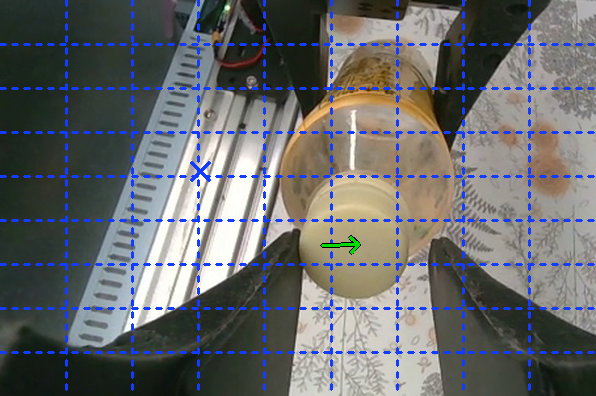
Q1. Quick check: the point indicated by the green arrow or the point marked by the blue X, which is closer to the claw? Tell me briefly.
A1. It's the point indicated by the green arrow.

